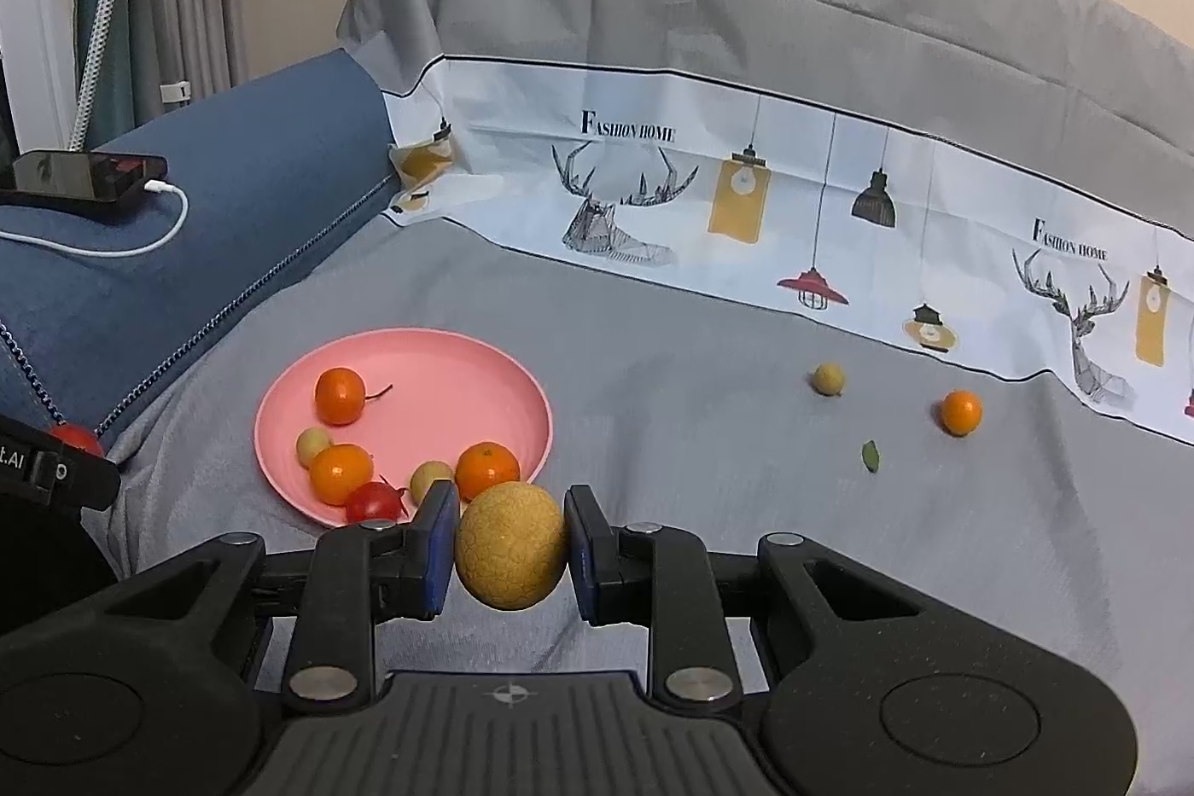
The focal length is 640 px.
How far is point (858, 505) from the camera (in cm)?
39.8
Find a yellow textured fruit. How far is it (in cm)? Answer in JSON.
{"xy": [511, 533], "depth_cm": 12.2}
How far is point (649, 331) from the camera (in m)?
0.563
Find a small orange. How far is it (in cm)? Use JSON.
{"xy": [487, 464], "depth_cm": 38.1}
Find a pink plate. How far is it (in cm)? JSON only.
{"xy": [455, 395], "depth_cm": 47.0}
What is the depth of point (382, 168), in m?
0.717
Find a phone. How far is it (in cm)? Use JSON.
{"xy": [84, 183], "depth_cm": 37.6}
